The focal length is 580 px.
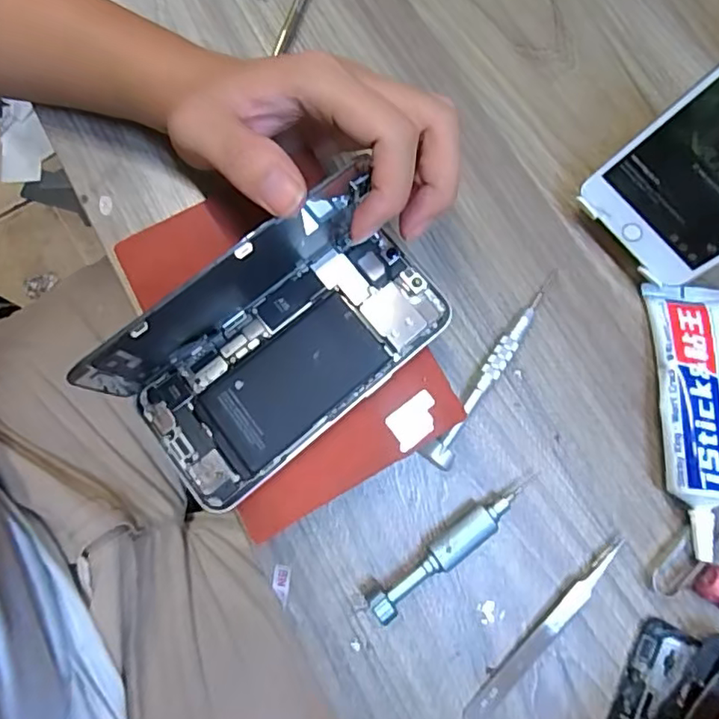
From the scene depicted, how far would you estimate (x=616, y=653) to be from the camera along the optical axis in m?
0.321

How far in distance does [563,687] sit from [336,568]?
0.405ft

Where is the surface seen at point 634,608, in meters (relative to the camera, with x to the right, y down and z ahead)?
(0.138, 0.121, 0.325)

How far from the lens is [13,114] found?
3.444 ft

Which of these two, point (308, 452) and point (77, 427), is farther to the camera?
point (77, 427)

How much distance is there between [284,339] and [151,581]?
27.6 centimetres

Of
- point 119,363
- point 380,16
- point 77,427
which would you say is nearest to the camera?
point 119,363

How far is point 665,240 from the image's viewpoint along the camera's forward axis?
306 mm

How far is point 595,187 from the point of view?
0.310 meters

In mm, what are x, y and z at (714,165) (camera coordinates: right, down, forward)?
(170, -95, 270)

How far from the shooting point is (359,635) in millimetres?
315

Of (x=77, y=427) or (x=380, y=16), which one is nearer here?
(x=380, y=16)

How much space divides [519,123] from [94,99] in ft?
0.818

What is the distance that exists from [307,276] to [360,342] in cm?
4.2

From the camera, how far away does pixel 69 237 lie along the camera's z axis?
3.466 ft

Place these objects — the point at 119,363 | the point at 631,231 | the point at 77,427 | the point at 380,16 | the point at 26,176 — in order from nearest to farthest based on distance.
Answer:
the point at 119,363, the point at 631,231, the point at 380,16, the point at 77,427, the point at 26,176

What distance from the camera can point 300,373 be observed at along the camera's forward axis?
0.916 ft

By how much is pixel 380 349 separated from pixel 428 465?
0.254 feet

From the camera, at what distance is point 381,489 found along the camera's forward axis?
1.058 feet

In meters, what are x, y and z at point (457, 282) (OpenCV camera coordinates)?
(0.056, -0.048, 0.334)

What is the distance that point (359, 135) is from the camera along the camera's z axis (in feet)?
0.756

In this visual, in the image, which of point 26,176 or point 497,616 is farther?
point 26,176

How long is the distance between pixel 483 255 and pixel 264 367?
146 mm
